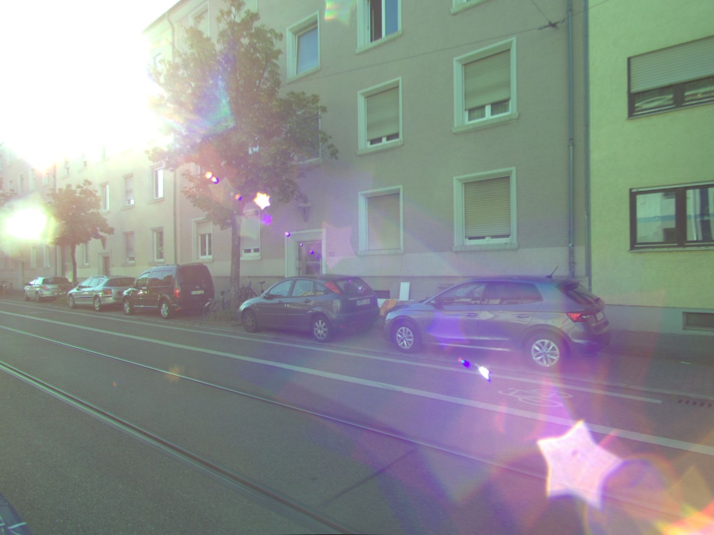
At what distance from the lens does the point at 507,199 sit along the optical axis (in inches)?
452

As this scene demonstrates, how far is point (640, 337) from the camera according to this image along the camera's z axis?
30.5 ft

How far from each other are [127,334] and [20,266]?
35.9 meters

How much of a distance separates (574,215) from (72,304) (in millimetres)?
20069

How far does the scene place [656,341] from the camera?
8.92m

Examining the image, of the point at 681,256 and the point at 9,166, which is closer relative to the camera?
the point at 681,256

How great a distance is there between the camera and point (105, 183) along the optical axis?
26.3 metres

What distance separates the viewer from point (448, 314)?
8.07m

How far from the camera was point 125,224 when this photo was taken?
24703mm

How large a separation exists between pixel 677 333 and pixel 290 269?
11289 millimetres

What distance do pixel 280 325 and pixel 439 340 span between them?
4.27 m

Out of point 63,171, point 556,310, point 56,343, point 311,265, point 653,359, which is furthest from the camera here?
point 63,171

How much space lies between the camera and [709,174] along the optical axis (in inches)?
349

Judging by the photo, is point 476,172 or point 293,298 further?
point 476,172

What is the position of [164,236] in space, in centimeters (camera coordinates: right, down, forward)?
(-967, -149, 2190)

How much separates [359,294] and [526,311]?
3919mm

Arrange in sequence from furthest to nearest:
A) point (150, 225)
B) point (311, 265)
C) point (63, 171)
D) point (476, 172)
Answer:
point (63, 171), point (150, 225), point (311, 265), point (476, 172)

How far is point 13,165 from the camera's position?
129 ft

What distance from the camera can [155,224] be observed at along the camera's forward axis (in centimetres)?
2245

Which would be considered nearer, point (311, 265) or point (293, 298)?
point (293, 298)

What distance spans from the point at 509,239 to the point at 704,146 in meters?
4.25

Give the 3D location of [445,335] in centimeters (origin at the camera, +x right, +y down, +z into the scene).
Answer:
(157, 119, 806)

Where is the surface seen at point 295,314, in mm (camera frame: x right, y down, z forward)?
(-1449, 1065, 10391)
